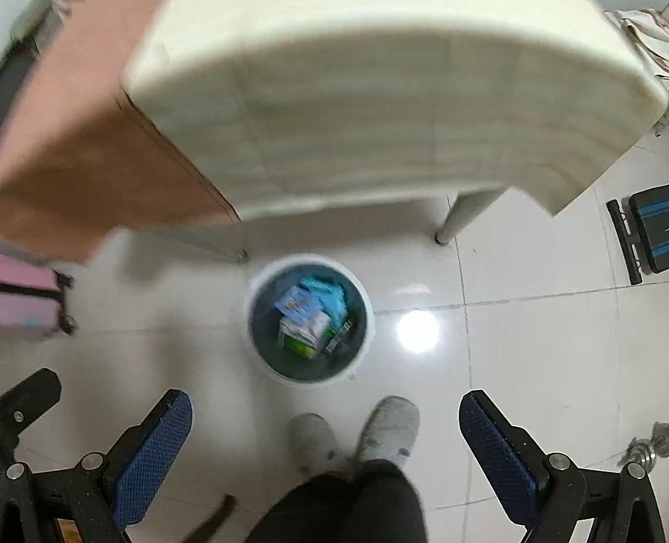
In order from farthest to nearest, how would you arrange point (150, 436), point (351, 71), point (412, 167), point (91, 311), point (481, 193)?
1. point (91, 311)
2. point (481, 193)
3. point (412, 167)
4. point (351, 71)
5. point (150, 436)

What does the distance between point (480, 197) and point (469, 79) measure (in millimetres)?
339

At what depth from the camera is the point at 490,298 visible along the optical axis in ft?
2.58

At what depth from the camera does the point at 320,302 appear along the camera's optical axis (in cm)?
67.0

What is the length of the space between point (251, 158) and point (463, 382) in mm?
748

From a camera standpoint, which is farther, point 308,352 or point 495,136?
point 308,352

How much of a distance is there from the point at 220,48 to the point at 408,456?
856 millimetres

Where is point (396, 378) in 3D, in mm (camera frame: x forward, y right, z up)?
(778, 161, -274)

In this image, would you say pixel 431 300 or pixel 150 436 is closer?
pixel 150 436

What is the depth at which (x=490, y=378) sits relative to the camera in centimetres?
75.0

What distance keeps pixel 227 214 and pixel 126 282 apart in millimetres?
768

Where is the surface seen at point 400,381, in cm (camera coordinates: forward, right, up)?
(77.5, 17.4, -28.2)

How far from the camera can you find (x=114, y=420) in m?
0.82

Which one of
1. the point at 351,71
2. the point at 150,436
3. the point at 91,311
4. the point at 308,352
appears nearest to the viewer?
the point at 150,436

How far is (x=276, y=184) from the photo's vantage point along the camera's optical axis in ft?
1.12

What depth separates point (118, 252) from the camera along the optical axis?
37.04 inches

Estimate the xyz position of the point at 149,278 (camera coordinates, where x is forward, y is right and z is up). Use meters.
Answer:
(0.903, -0.594, -0.011)

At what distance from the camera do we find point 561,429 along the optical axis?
0.69 m

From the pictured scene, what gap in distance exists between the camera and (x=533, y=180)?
34.7 centimetres

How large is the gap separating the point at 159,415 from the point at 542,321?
944 mm

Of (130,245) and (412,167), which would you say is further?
(130,245)

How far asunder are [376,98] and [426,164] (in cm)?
12.2

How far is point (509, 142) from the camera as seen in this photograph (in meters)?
0.27
